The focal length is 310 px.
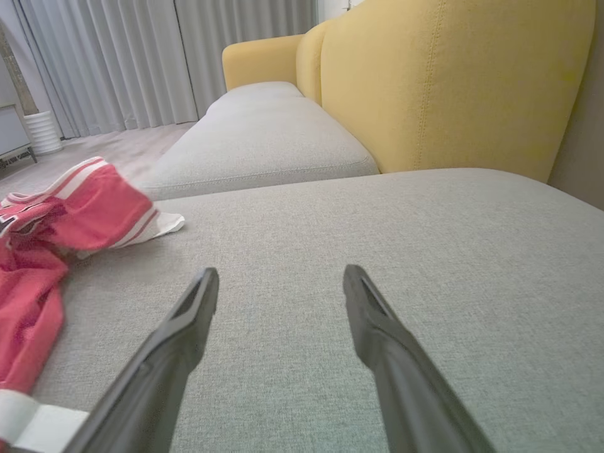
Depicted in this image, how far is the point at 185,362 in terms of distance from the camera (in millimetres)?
75

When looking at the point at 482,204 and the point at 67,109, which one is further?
the point at 67,109

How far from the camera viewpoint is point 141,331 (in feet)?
0.702

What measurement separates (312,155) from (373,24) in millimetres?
350

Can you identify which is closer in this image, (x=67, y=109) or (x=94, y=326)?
(x=94, y=326)

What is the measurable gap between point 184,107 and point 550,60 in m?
3.741

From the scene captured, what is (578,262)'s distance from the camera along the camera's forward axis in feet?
0.886

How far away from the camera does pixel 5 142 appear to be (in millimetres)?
2302

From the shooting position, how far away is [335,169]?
683mm

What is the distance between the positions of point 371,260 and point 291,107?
103.3cm

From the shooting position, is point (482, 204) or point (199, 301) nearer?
point (199, 301)

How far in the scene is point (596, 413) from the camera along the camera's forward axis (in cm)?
16.3

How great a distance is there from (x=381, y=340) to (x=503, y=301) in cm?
20.1

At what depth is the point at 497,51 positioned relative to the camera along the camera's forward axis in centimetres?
54.2

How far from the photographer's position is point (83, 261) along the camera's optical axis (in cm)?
29.7

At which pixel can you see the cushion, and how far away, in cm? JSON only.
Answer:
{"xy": [276, 336], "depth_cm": 20.9}

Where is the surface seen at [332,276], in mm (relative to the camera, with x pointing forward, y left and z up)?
(258, -25, -42)

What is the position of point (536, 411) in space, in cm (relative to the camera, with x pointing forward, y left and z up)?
(16.5, -12.7, -10.0)
